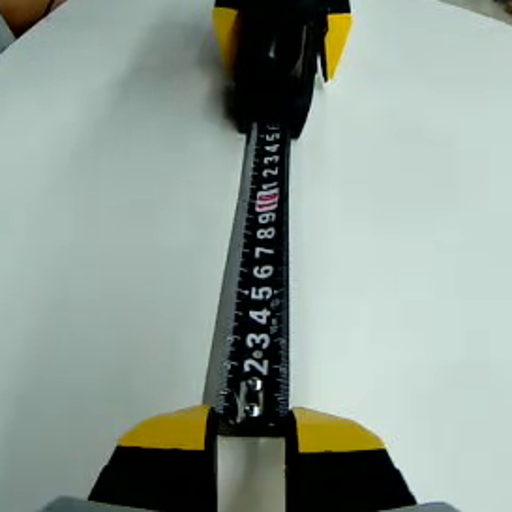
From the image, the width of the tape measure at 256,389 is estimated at 0.024m.
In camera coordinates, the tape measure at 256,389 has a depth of 0.129m.
